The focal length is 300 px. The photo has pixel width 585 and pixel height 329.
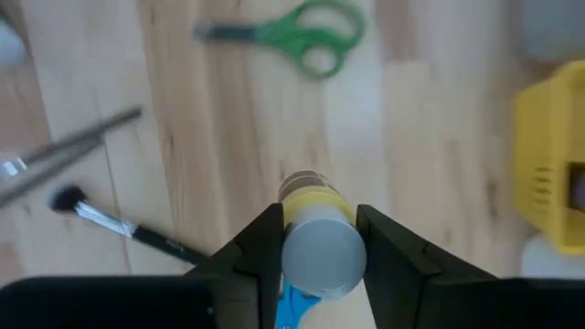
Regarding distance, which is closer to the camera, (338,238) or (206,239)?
(338,238)

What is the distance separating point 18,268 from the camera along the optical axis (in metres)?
0.253

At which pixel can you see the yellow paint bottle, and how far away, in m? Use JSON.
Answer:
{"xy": [314, 239], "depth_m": 0.086}

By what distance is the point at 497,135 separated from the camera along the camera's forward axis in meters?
0.224

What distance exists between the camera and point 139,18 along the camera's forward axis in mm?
222

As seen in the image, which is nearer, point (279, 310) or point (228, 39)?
point (228, 39)

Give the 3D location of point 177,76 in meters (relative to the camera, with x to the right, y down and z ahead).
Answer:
(-0.088, -0.068, 0.227)

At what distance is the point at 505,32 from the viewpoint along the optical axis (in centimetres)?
21.4

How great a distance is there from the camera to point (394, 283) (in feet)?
0.237

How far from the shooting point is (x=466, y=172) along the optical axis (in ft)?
0.749

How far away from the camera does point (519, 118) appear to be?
0.698ft

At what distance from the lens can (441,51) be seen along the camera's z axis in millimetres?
217

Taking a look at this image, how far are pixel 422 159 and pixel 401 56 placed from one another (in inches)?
3.13

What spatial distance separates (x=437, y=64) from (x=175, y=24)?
198 mm

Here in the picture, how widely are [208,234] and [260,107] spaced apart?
4.37 inches

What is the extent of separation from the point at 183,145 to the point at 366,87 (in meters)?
0.148

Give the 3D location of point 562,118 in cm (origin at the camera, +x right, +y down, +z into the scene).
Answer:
(15.6, -2.7, 16.9)

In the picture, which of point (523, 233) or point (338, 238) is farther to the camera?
point (523, 233)
